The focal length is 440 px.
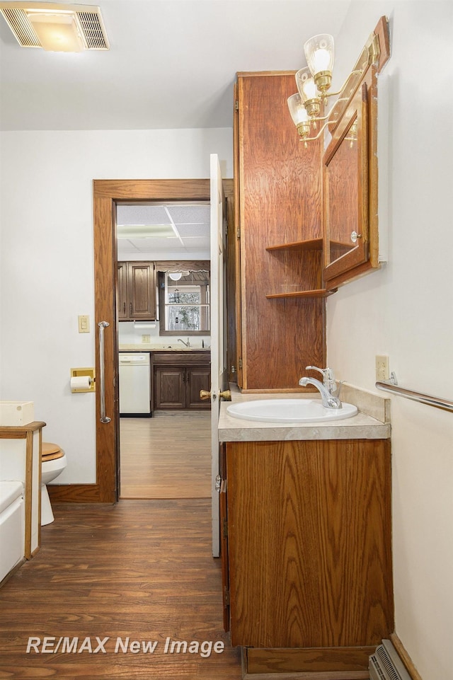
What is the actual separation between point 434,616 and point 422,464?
14.9 inches

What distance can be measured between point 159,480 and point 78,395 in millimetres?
919

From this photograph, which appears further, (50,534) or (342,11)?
(50,534)

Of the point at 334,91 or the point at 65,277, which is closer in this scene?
the point at 334,91

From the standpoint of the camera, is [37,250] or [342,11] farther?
[37,250]

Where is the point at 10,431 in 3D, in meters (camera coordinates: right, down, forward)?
(-1.03, 0.44, 2.08)

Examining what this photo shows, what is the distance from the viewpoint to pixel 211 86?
2.41m

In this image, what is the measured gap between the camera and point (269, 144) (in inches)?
89.1

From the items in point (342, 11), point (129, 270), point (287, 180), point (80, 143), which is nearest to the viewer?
point (342, 11)

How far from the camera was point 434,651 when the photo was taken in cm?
112

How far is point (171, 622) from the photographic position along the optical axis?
164 centimetres

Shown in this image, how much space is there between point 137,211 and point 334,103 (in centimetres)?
290

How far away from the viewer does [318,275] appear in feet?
7.52

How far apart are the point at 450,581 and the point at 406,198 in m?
1.01

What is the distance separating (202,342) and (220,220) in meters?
4.11

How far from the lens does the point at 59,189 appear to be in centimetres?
291

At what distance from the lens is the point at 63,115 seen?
2713 mm

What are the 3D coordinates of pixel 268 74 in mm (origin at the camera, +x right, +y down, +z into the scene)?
(220, -1387, 2277)

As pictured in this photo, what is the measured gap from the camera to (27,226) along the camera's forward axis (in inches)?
115

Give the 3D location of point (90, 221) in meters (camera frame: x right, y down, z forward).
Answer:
(-0.91, -0.79, 2.92)

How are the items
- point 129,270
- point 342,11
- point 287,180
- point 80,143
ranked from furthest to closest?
point 129,270 > point 80,143 > point 287,180 > point 342,11

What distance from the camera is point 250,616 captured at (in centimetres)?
135

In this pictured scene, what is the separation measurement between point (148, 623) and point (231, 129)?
279cm
